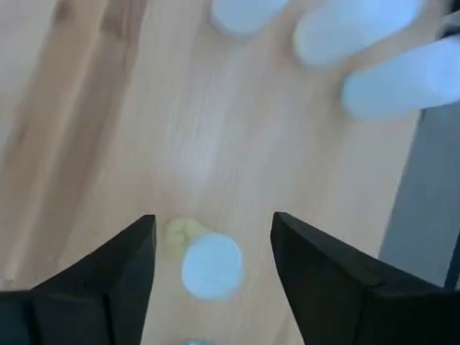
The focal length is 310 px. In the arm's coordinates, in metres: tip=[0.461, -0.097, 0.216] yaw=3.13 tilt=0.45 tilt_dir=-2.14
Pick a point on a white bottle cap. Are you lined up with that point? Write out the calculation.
White bottle cap: at (212, 266)
Where the gripper would land: (171, 209)
Error right in the picture: about 0.004 m
Error up in the picture: about -0.018 m
Picture right, in the arm's axes = (cos(yaw), sin(yaw)) = (cos(3.13), sin(3.13)) = (-1.000, 0.012)
Picture up, in the arm's axes = (-sin(yaw), cos(yaw)) = (-0.012, -1.000)
Move = error right * picture right + error up * picture up = 0.004 * (-1.000, 0.012) + (-0.018) * (-0.012, -1.000) = (-0.004, 0.018) m
New position = tip + move = (0.461, -0.097) + (-0.004, 0.018) = (0.457, -0.079) m
Length of the move = sqrt((-0.004)^2 + 0.018^2) = 0.018 m
Lined up (within 0.02 m)? 0.018 < 0.02, so yes
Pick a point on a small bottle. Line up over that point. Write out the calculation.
Small bottle: at (348, 24)
Where the gripper would land: (171, 209)
Error right in the picture: about 0.079 m
Error up in the picture: about 0.094 m
Picture right, in the arm's axes = (cos(yaw), sin(yaw)) = (cos(3.13), sin(3.13)) = (-1.000, 0.012)
Picture up, in the arm's axes = (-sin(yaw), cos(yaw)) = (-0.012, -1.000)
Move = error right * picture right + error up * picture up = 0.079 * (-1.000, 0.012) + 0.094 * (-0.012, -1.000) = (-0.080, -0.093) m
New position = tip + move = (0.461, -0.097) + (-0.080, -0.093) = (0.381, -0.190) m
Length of the move = sqrt((-0.080)^2 + (-0.093)^2) = 0.123 m
Already lined up (within 0.02 m)? 0.123 >= 0.02, so no
